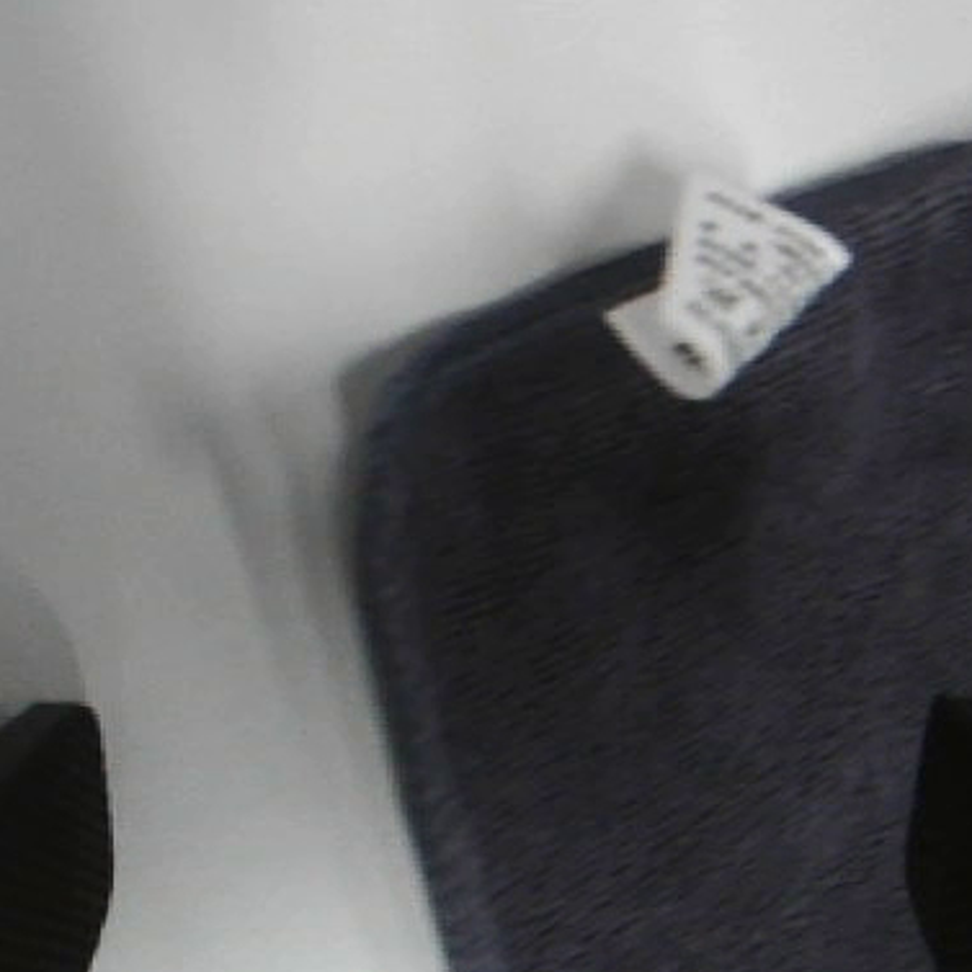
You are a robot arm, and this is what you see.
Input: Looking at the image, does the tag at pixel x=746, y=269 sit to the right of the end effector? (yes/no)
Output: Yes.
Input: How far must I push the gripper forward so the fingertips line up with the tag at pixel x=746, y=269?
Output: Estimated 3.5 cm.
